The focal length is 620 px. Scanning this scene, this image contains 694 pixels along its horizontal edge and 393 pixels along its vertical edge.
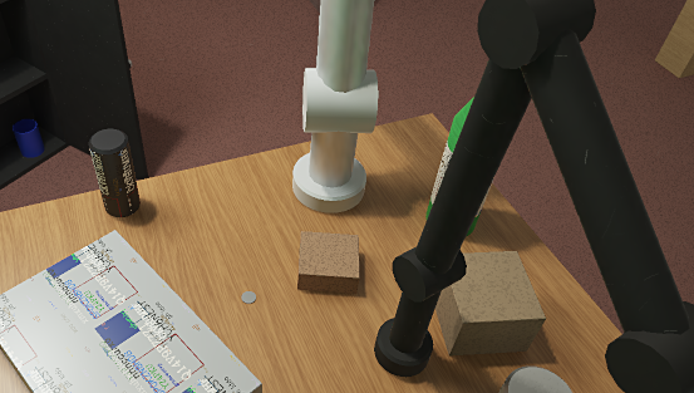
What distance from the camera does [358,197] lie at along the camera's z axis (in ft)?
3.164

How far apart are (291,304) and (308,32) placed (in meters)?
2.084

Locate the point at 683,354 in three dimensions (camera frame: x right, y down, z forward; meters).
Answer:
(0.213, 0.101, 0.417)

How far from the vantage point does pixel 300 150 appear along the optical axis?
1.057 meters

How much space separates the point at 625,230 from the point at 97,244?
0.636 meters

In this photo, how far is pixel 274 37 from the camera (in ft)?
8.782

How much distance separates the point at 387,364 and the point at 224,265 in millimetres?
267

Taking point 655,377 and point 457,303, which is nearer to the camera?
point 655,377

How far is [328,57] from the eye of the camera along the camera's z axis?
2.665 feet

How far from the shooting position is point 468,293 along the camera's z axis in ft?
2.580

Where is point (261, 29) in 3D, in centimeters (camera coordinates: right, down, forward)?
(-37.5, -73.0, 271.0)

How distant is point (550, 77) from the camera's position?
1.423 ft

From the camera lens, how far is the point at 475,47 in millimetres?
2767

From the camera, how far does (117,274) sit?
77.2cm

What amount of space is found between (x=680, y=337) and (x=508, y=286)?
37.6 centimetres

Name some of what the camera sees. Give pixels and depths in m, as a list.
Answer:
- box (121, 368): 0.684 m
